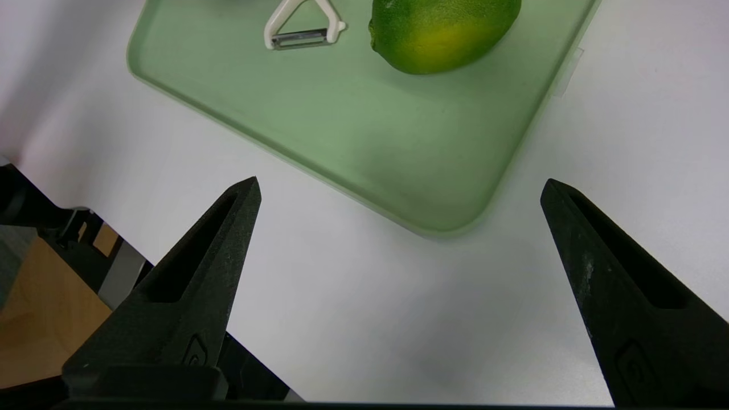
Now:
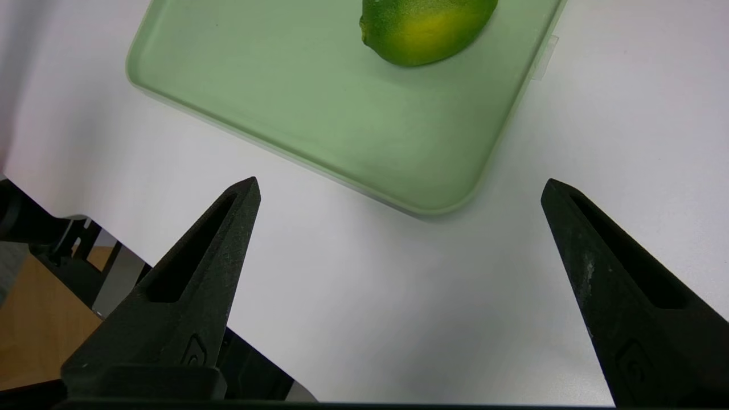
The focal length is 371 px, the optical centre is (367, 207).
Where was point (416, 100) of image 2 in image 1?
[426, 110]
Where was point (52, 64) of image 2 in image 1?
[53, 48]
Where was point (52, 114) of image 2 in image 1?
[54, 102]
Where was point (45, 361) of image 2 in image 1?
[59, 329]
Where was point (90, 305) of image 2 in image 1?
[96, 290]
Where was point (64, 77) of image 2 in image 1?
[65, 63]
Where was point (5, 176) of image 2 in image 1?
[10, 163]
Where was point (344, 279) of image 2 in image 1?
[346, 294]
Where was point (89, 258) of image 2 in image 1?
[95, 243]
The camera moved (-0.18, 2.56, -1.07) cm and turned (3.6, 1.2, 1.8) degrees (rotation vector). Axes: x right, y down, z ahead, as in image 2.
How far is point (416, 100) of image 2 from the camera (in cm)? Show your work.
Same point in image 1: (426, 110)
Lens distortion: small
With the camera's turn undone = (426, 110) rotated by (-3.6, -1.2, -1.8) degrees = (415, 133)
Parallax in y = 133 - 100 = 33 px
Pixels from centre = 133 - 207 = -74 px
Depth = (focal length · move down - pixels from centre · move ahead) / parallax = (371 · 2.56 - (-74) · (-1.07)) / 33 = (949.76 - 79.18) / 33 = 870.58 / 33 = 26.4 cm
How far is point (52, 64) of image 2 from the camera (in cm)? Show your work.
Same point in image 1: (53, 48)
Lens distortion: small
With the camera's turn undone = (53, 48) rotated by (-3.6, -1.2, -1.8) degrees = (43, 82)
Parallax in y = 82 - 64 = 18 px
Pixels from centre = 82 - 207 = -125 px
Depth = (focal length · move down - pixels from centre · move ahead) / parallax = (371 · 2.56 - (-125) · (-1.07)) / 18 = (949.76 - 133.75) / 18 = 816.01 / 18 = 45.3 cm
